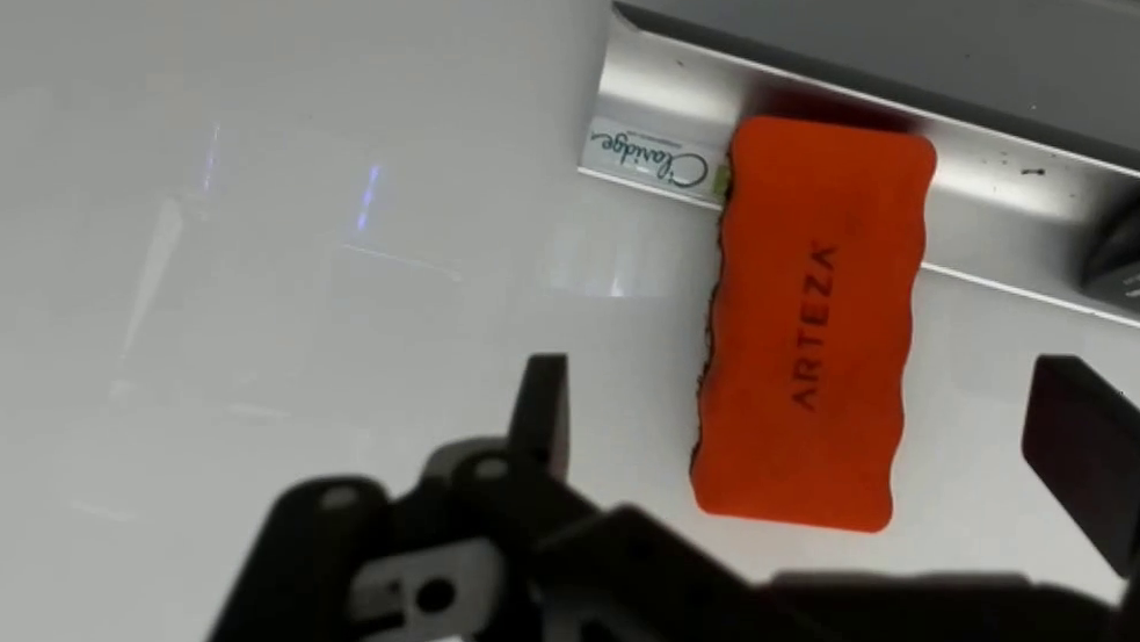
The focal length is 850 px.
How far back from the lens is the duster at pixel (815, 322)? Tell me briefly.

Estimated at 0.235 m.

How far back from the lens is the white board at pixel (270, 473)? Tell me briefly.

Estimated at 0.293 m.

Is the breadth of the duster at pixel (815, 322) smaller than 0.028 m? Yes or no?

no

